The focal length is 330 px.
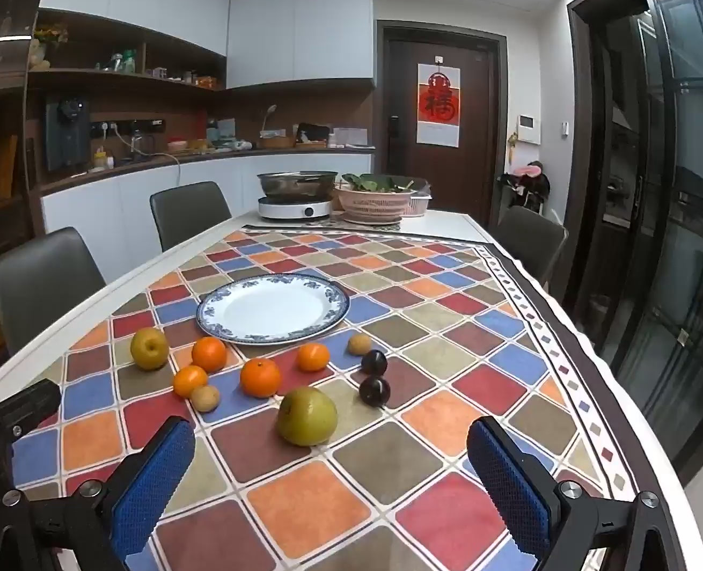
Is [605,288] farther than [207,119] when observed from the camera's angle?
No

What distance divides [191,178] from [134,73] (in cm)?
70.7

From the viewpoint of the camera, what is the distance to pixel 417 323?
447 millimetres

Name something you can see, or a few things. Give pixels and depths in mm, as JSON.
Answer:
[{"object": "yellow pear", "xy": [148, 348], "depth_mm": 307}, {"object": "green pear", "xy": [307, 415], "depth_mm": 231}]

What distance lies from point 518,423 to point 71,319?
66.5 centimetres

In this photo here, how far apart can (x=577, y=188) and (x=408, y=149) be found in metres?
1.290

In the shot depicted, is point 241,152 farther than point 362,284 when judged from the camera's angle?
Yes

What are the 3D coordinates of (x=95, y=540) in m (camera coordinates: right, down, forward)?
(-0.052, 0.050, 0.036)

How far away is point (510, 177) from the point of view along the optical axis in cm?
208.5

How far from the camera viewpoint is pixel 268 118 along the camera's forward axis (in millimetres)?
2219

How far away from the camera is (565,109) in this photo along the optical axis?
1570 mm

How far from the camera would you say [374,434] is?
0.860ft

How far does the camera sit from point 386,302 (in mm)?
504

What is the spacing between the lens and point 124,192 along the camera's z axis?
42.30 inches

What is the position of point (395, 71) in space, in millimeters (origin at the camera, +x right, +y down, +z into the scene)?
(359, -1671, 2166)

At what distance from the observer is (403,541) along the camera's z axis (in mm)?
168

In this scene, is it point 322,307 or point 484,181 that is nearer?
point 322,307

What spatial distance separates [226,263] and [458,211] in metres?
2.230
